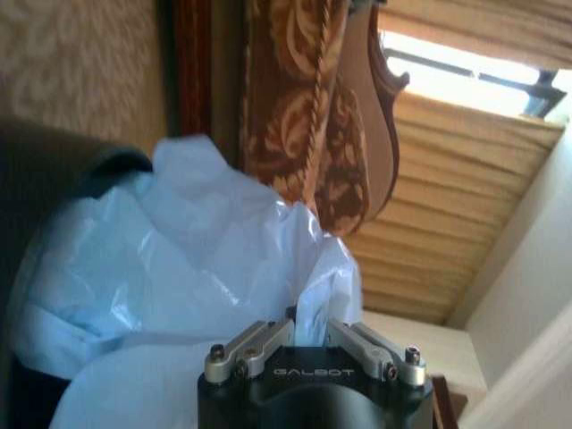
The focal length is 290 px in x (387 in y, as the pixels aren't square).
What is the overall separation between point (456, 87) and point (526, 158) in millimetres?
744

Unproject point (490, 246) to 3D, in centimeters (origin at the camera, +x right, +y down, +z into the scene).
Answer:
(189.2, 19.2, 273.7)

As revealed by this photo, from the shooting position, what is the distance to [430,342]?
2667mm

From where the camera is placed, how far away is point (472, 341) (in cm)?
274.9

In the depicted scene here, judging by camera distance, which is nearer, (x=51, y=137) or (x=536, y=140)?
(x=51, y=137)

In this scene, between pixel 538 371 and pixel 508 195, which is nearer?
pixel 538 371

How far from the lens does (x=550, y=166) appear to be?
222.1 cm

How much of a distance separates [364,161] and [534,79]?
5.332 feet

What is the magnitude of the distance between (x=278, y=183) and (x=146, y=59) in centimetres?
39.1

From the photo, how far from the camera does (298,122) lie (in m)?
0.700

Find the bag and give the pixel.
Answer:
(179, 277)

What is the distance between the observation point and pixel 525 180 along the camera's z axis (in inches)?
93.86

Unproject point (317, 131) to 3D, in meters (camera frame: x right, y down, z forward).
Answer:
(0.070, -0.165, 0.735)

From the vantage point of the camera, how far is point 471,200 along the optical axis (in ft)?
8.268

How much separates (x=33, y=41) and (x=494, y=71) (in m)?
2.606

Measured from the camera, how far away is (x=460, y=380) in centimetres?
247.6

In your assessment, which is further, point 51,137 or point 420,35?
point 420,35

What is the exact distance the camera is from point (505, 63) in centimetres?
196.8
